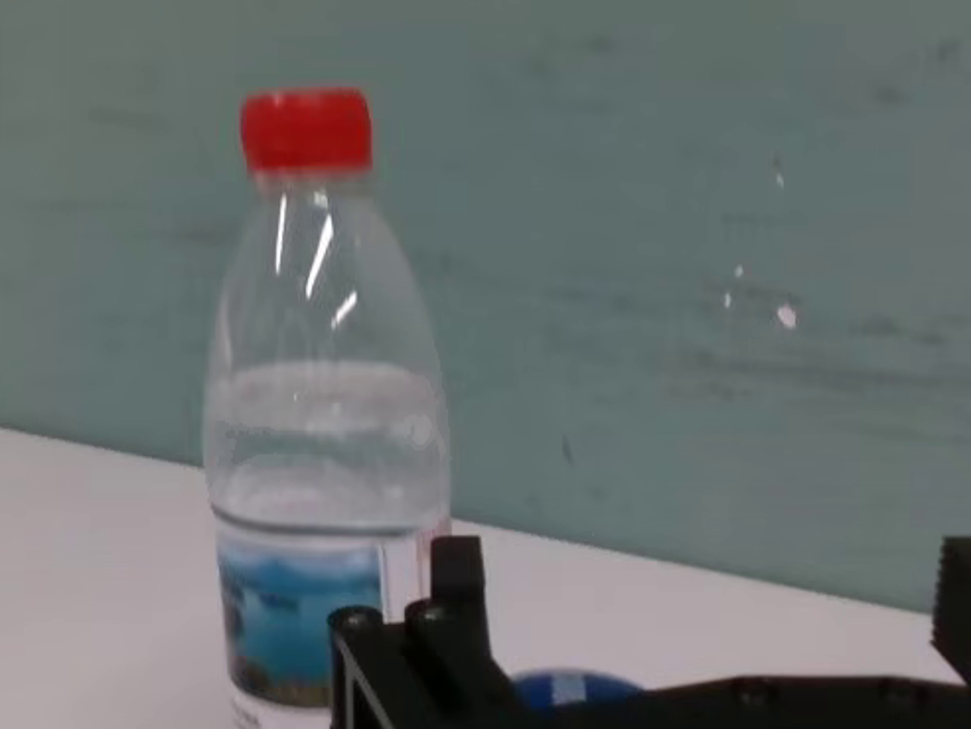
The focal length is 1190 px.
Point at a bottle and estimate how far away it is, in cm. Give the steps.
Location: (324, 488)
Endpoints: (204, 467), (448, 467)
Apparent size = 448 - 204 = 244 px
Real size ≈ 6.1 cm
Distance = focal length * real size / apparent size = 1190 * 6.1 / 244 = 29.8 cm
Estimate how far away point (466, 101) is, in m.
0.581
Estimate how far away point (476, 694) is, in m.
0.127
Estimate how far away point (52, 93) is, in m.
0.736
